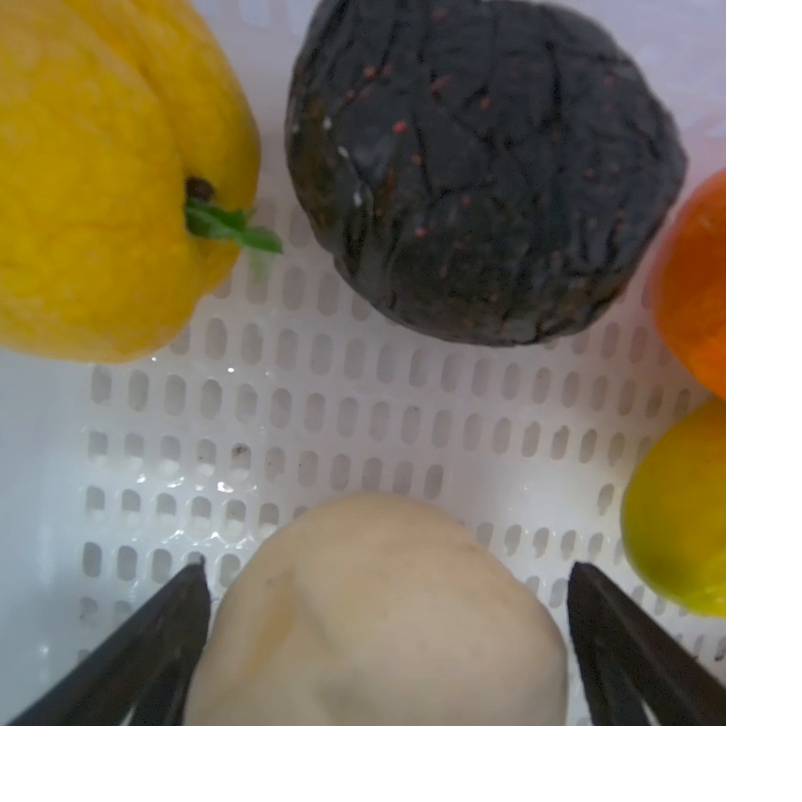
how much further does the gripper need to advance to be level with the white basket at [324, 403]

3.9 cm

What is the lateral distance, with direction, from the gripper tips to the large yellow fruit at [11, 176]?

left: 4.4 cm

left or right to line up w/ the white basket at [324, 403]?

left

